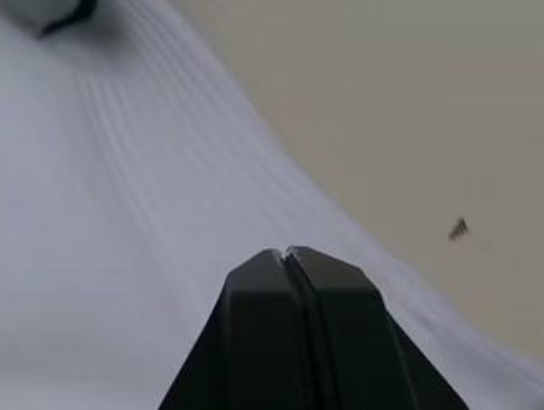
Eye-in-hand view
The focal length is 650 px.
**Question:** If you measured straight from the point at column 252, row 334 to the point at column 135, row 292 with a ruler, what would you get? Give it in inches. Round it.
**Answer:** Approximately 3 inches.

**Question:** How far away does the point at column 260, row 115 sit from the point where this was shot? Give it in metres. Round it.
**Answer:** It's roughly 0.18 metres from the lens.

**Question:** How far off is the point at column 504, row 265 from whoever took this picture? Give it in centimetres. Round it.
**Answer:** I'd say 14 centimetres.

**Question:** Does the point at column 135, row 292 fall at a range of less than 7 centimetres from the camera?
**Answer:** no

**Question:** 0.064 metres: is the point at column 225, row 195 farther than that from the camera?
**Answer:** yes

